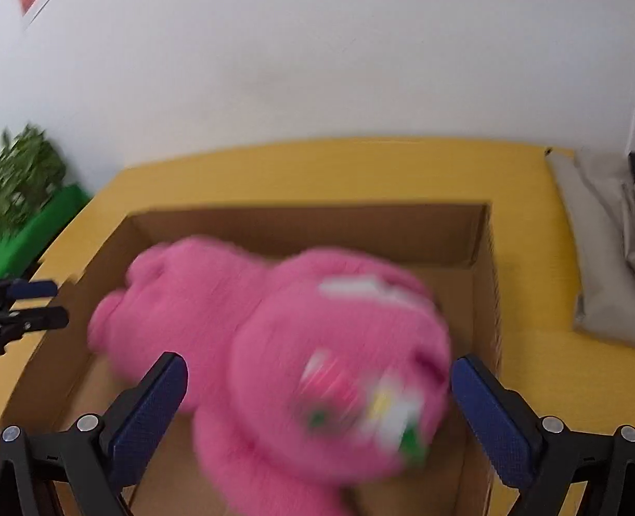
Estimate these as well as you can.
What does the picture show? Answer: A robot gripper is positioned around a fuzzy pink plush toy in an open cardboard box on a yellow table.
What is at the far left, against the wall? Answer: A leafy green plant
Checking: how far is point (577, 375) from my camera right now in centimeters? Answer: Around 20.2 cm
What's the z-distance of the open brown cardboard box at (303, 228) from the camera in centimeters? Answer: Around 33.3 cm
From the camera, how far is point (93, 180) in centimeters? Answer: Around 95.0 cm
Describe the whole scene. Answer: An open cardboard box holding a large pink plush toy sits on a yellow table, with dark gripper fingers on either side of the toy. A green plant is at the left and folded grey-beige fabric lies at the right. Behind the table is a plain pale wall.
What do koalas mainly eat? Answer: Eucalyptus leaves
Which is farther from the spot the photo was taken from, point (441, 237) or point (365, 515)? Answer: Point (441, 237)
